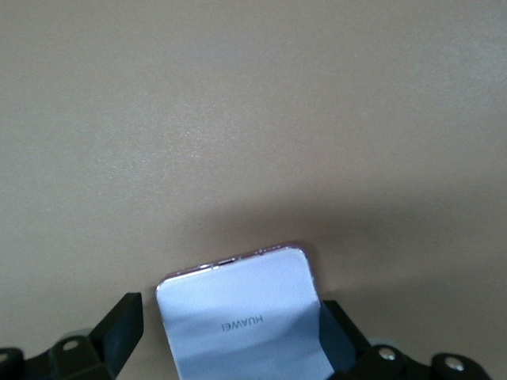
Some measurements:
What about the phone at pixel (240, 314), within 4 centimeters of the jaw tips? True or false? true
